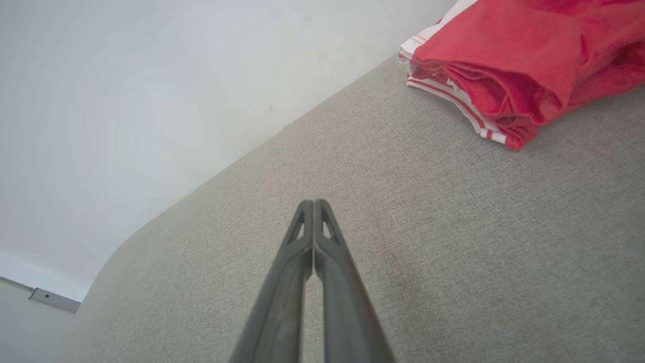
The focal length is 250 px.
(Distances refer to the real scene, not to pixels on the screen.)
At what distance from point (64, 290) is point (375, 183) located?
142.8 cm

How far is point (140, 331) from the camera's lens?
0.300m

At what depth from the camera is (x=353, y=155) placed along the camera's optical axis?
0.274 metres

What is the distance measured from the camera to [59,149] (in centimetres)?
61.1

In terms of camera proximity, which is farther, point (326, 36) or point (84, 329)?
point (326, 36)

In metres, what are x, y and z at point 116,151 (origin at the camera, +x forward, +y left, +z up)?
(0.632, 0.552, 0.128)

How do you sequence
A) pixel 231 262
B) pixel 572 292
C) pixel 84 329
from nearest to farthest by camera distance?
pixel 572 292
pixel 231 262
pixel 84 329

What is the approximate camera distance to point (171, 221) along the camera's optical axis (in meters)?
0.469

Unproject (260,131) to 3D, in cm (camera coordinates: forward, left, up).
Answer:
(63.7, 16.6, 17.9)

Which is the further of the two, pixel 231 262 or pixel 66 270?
pixel 66 270

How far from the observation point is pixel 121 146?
0.625 m

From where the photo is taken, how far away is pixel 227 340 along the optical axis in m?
0.224

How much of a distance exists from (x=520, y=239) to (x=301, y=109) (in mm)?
553

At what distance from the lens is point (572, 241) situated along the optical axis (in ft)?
0.449

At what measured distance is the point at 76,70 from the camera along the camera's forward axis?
19.94 inches

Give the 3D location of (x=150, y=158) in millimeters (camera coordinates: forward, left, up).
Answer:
(654, 470, 112)

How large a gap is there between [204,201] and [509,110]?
0.437 metres

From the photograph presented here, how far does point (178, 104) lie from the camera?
1.884 feet

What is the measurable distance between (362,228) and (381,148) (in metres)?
0.094

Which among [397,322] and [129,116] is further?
[129,116]

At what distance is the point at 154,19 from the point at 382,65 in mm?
458

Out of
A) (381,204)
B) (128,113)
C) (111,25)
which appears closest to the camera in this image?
(381,204)

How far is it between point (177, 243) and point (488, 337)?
40.9 centimetres
